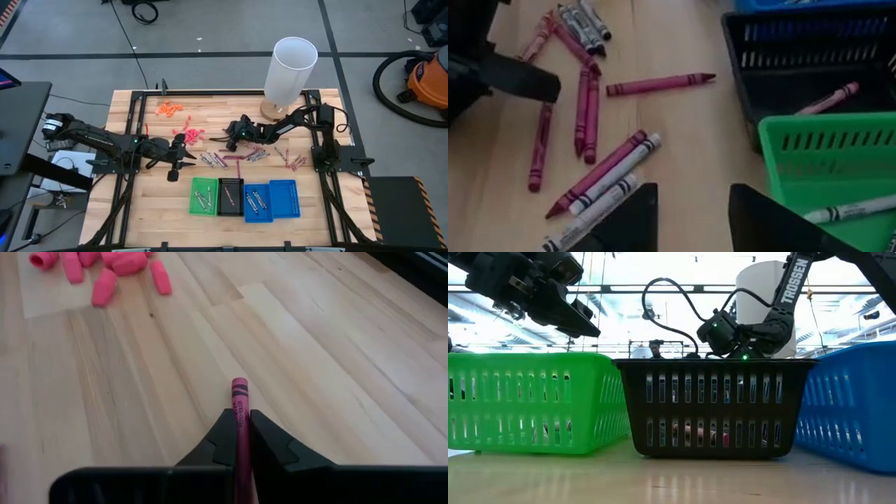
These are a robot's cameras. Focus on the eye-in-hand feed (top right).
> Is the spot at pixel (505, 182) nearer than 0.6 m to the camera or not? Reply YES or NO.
YES
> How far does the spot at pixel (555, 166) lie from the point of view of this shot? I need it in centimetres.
27.6 cm
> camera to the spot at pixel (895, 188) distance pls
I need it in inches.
10.2 in
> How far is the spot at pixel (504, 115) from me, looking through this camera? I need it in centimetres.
30.8 cm
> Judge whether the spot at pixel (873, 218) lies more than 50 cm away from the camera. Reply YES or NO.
NO
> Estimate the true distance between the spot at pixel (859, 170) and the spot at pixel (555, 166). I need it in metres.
0.210 m
